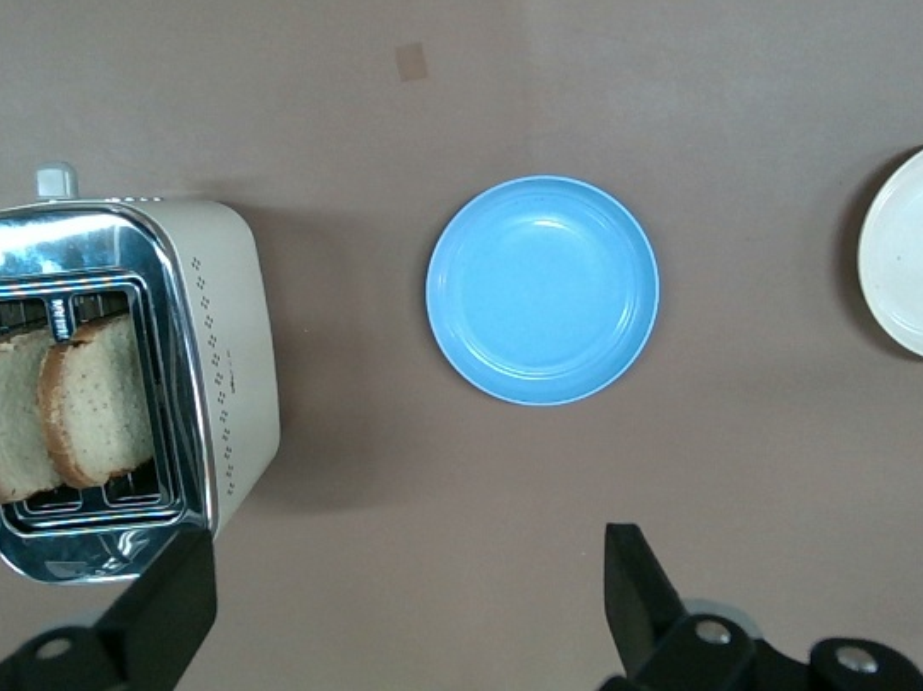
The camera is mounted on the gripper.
If we cropped this photo down to only its right half, would the cream-and-chrome toaster still be in it?
no

After a quarter turn to the right, which edge would the cream-and-chrome toaster be closer to, the top or bottom?
top

